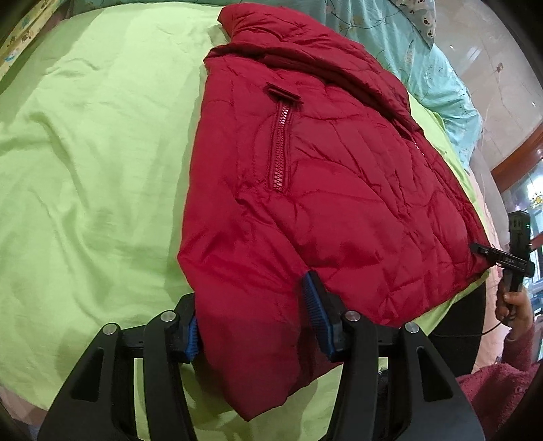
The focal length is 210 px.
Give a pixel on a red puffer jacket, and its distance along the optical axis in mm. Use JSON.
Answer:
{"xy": [322, 190], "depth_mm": 147}

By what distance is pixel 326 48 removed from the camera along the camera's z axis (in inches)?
8.89

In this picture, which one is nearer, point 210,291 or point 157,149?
point 210,291

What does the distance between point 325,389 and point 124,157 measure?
22.4 centimetres

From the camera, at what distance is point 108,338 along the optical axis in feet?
0.177

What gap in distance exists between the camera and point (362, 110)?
25.1cm

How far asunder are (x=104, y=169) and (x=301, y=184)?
0.475 ft

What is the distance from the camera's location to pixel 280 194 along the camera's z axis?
0.138m

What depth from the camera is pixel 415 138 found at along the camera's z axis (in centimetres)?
32.6

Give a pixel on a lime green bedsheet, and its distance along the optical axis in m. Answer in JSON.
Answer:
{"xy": [88, 163], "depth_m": 0.109}

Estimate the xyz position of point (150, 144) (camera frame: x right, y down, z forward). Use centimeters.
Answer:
(-8.9, -6.2, 14.3)

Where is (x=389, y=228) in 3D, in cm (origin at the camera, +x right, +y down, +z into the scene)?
(10.9, 0.5, 15.4)

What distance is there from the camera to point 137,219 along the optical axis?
0.389 ft

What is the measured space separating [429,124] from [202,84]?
79.2 cm

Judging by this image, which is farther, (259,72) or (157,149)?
(259,72)

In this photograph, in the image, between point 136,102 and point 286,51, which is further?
point 286,51

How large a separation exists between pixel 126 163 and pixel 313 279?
0.148 meters

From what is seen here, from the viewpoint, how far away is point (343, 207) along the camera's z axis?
144 millimetres

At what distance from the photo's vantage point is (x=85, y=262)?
0.093 meters
